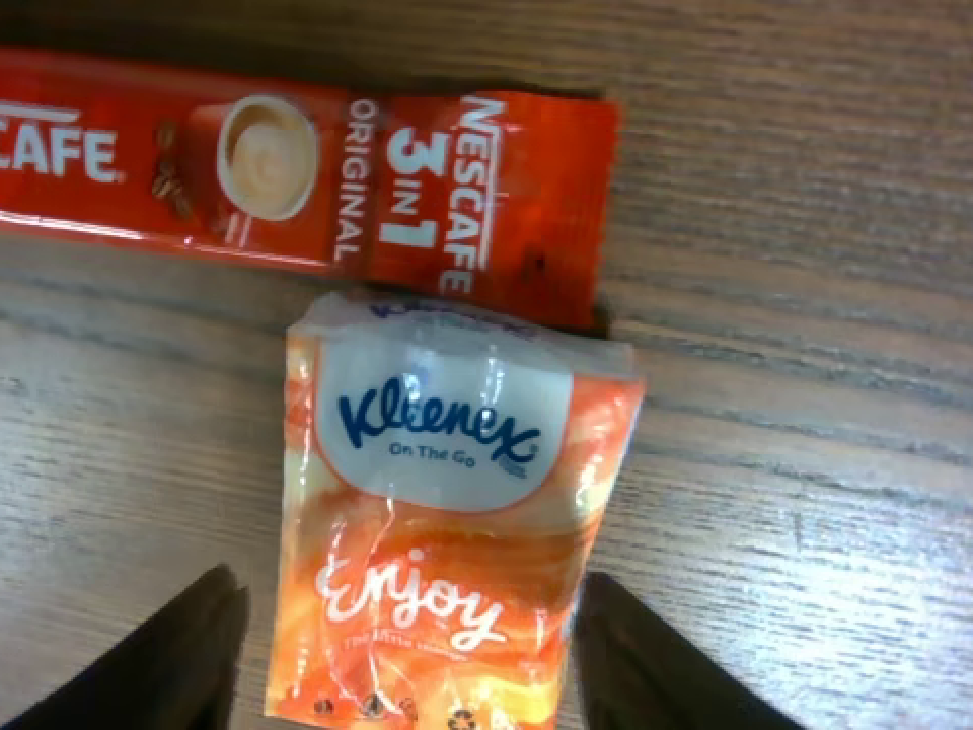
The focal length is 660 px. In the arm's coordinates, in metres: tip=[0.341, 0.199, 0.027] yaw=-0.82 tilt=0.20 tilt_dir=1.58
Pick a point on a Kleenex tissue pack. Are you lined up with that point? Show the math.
Kleenex tissue pack: at (463, 536)
Where the gripper would land: (412, 572)
Gap right in the image ≈ 0.008 m
Gap up in the image ≈ 0.007 m
Image right, in the arm's axes = (cos(yaw), sin(yaw)) = (cos(-0.82), sin(-0.82)) = (0.682, -0.731)
Image up, in the arm's axes = (-sin(yaw), cos(yaw)) = (0.731, 0.682)
Move = gap right × image right + gap up × image up = 0.008 × (0.682, -0.731) + 0.007 × (0.731, 0.682) = (0.011, -0.001) m
Target = tip + move = (0.341, 0.199) + (0.011, -0.001) = (0.352, 0.198) m
Distance to move = √(0.011² + (-0.001)²) = 0.011 m
Lined up (within 0.02 m)? 0.011 < 0.02, so yes
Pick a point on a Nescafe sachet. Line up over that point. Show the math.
Nescafe sachet: at (191, 151)
Where the gripper would land: (412, 572)
Gap right in the image ≈ -0.039 m
Gap up in the image ≈ 0.062 m
Image right, in the arm's axes = (cos(yaw), sin(yaw)) = (cos(-0.82), sin(-0.82)) = (0.682, -0.731)
Image up, in the arm's axes = (-sin(yaw), cos(yaw)) = (0.731, 0.682)
Move = gap right × image right + gap up × image up = -0.039 × (0.682, -0.731) + 0.062 × (0.731, 0.682) = (0.019, 0.071) m
Target = tip + move = (0.341, 0.199) + (0.019, 0.071) = (0.360, 0.270) m
Distance to move = √(0.019² + 0.071²) = 0.073 m
Lined up before moving (within 0.02 m)? 0.073 ≥ 0.02, so no
